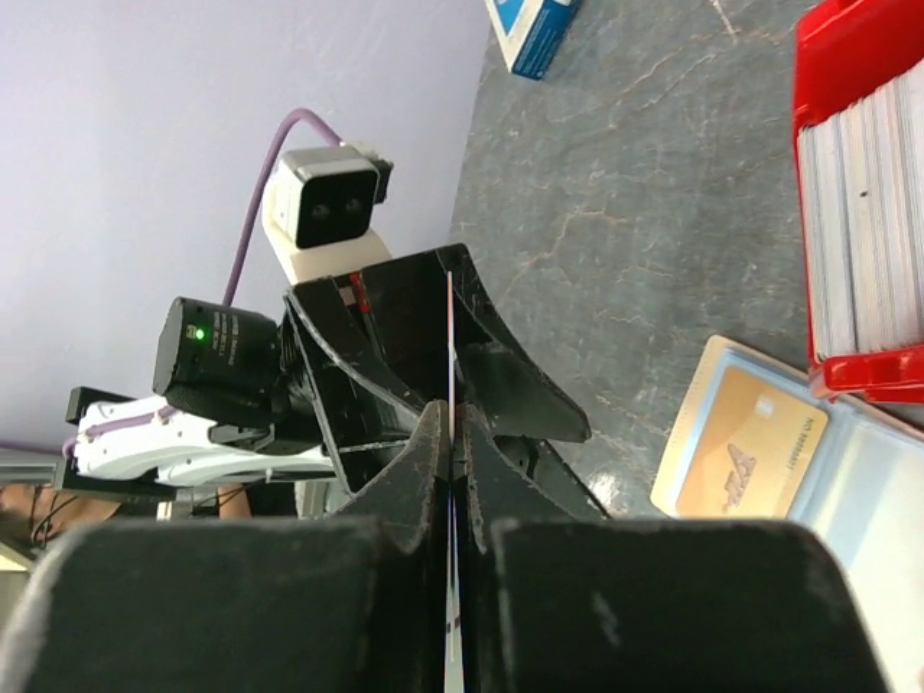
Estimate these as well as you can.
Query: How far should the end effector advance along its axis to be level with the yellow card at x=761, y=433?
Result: 5.1cm more.
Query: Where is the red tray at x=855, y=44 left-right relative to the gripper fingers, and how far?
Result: 13.0cm right, approximately.
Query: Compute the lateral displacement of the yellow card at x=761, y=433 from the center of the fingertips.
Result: Something like 14.3cm right.
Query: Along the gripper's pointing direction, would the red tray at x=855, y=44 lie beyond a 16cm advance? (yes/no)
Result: No.
